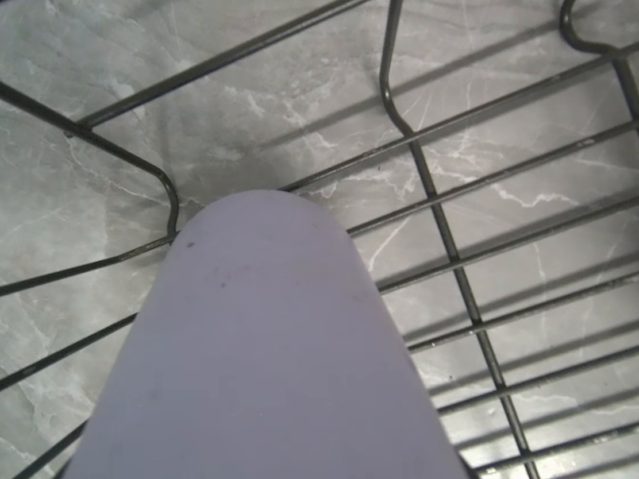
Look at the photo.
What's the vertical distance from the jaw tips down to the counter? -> 3.6 inches.
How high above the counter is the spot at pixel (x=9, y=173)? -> 0.0 inches.
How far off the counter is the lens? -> 7.3 inches.
